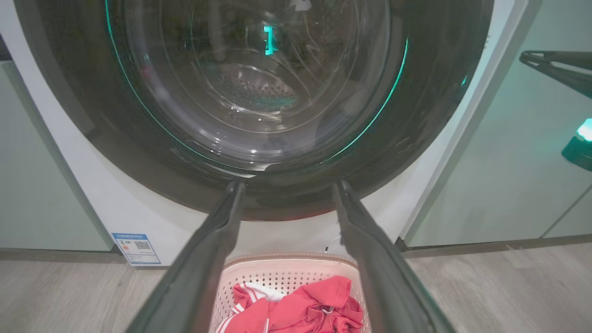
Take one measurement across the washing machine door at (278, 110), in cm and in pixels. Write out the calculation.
Actual span ≈ 47.0 cm
Endpoints: (65, 110), (455, 110)
Span in pixels = 455 − 65 = 390 px
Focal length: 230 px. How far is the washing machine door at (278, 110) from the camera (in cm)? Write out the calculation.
Depth = focal length × actual span / span in pixels = 230 × 47.0 / 390 = 27.7 cm
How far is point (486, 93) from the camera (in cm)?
32.5
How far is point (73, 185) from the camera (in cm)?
37.2
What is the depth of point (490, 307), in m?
0.514
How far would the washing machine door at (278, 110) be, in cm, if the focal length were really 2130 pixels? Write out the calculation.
Depth = focal length × actual span / span in pixels = 2130 × 47.0 / 390 = 256.7 cm
